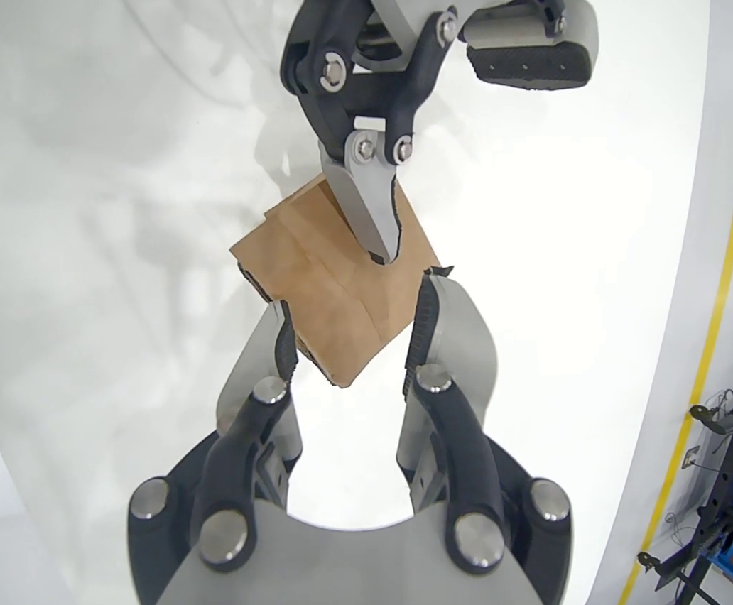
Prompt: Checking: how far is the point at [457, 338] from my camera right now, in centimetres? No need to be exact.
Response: 9 cm

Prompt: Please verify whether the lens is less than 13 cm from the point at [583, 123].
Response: No

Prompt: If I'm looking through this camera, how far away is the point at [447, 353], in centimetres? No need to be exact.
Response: 9 cm

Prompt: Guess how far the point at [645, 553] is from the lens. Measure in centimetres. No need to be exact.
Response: 188 cm

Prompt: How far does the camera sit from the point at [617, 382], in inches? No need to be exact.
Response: 14 in

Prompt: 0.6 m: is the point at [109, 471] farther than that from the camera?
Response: No

